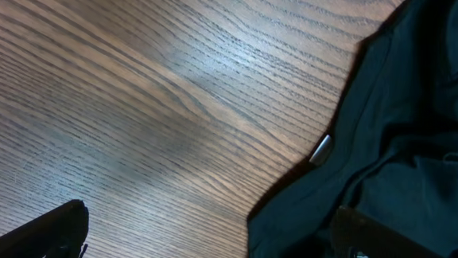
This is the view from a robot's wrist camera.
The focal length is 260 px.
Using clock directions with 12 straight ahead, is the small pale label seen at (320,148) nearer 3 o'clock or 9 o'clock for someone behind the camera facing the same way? 3 o'clock
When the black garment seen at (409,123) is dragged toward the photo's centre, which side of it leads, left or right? left
